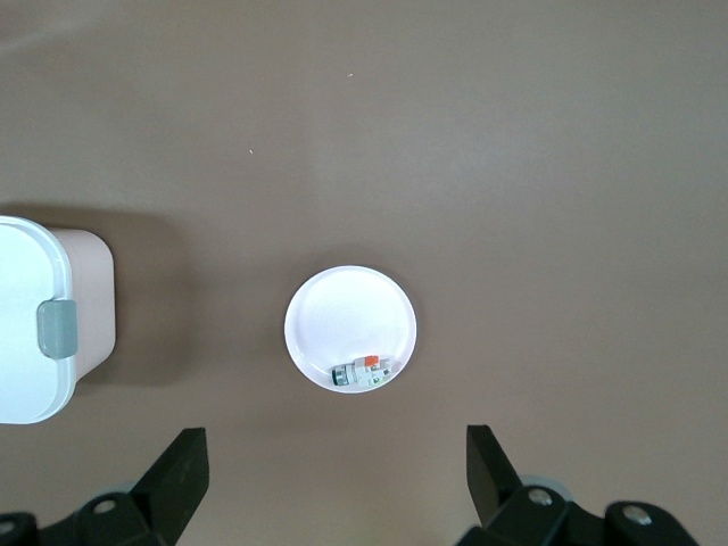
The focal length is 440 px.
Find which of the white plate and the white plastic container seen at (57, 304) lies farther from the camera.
The white plate sits farther back.
